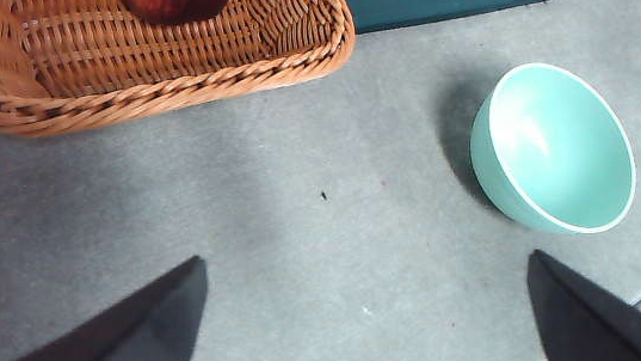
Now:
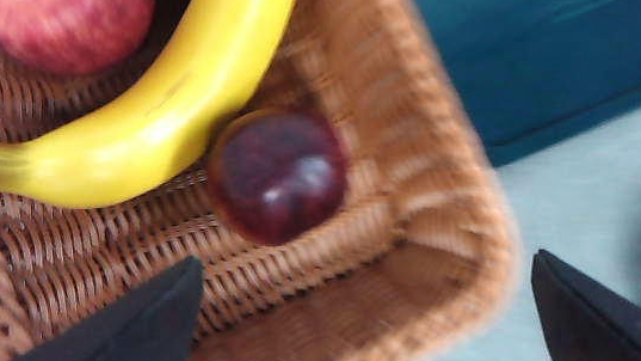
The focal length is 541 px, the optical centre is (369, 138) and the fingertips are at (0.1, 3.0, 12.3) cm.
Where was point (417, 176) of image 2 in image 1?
out of view
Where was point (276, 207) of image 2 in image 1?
out of view
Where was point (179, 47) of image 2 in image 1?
out of view
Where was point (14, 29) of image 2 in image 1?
out of view
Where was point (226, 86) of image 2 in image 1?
out of view
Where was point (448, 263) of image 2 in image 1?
[304, 46]
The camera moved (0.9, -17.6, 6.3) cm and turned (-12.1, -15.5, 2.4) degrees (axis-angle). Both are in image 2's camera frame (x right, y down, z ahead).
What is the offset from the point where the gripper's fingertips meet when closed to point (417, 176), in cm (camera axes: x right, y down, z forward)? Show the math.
Match in image 1: out of view, so can't triangulate
Depth ≈ 25.6 cm
Right of the camera = (x − centre x) × depth ÷ focal length = (417 − 369) × 25.6 ÷ 541 = 2.3 cm
Down from the camera = (y − centre y) × depth ÷ focal length = (176 − 138) × 25.6 ÷ 541 = 1.8 cm
Offset = (right, down, depth) − fingertips = (2.3, 1.8, 25.6) − (0.1, 3.0, 12.3) = (2.2, -1.2, 13.3) cm
Would the fingertips close on that exact spot? no
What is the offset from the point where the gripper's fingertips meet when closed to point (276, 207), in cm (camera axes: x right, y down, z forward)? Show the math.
Match in image 1: out of view, so can't triangulate
Depth ≈ 21.4 cm
Right of the camera = (x − centre x) × depth ÷ focal length = (276 − 369) × 21.4 ÷ 541 = -3.7 cm
Down from the camera = (y − centre y) × depth ÷ focal length = (207 − 138) × 21.4 ÷ 541 = 2.7 cm
Offset = (right, down, depth) − fingertips = (-3.7, 2.7, 21.4) − (0.1, 3.0, 12.3) = (-3.8, -0.3, 9.1) cm
Would the fingertips close on that exact spot? no
